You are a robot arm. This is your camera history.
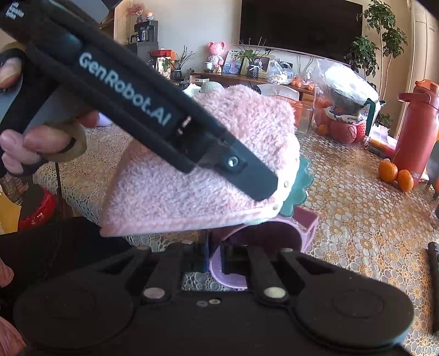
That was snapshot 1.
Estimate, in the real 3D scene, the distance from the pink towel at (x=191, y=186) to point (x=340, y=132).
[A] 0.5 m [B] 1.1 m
A
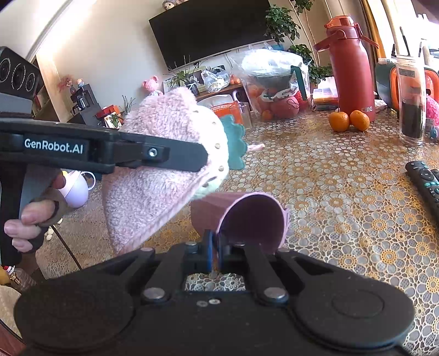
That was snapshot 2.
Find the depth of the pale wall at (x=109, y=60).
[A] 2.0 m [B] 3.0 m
A
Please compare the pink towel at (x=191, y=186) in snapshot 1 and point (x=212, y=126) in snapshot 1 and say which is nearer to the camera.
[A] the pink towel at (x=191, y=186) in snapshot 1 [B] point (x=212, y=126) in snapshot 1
B
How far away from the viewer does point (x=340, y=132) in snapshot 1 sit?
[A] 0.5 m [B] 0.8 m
A
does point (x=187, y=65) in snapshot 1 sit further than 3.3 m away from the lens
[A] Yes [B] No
B
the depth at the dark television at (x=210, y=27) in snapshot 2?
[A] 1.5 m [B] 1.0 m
A
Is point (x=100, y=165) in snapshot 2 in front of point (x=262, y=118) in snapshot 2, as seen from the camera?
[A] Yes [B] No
A
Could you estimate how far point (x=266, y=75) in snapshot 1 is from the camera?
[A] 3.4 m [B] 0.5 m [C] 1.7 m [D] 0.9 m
C
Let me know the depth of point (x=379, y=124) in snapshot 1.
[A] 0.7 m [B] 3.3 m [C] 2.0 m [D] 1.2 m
D
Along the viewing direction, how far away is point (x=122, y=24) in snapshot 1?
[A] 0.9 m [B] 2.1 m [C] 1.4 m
B
